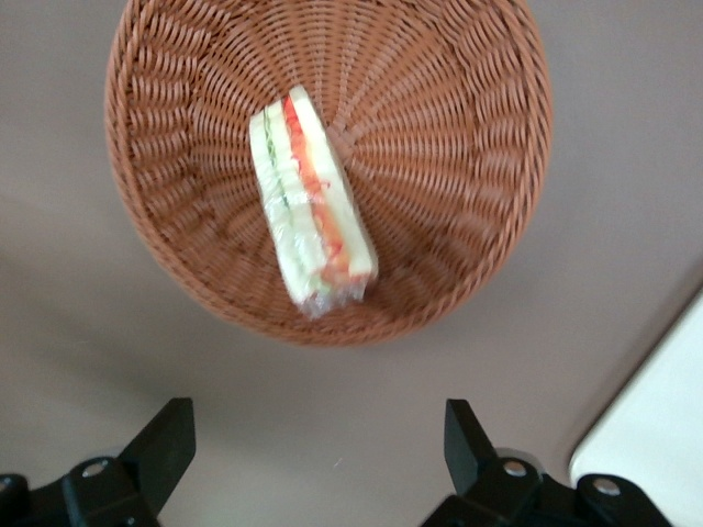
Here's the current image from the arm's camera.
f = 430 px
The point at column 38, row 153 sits 34.6 cm from the camera.
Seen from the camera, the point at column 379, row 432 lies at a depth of 41.2 cm.
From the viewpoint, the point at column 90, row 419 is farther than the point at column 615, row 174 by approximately 11.4 cm.
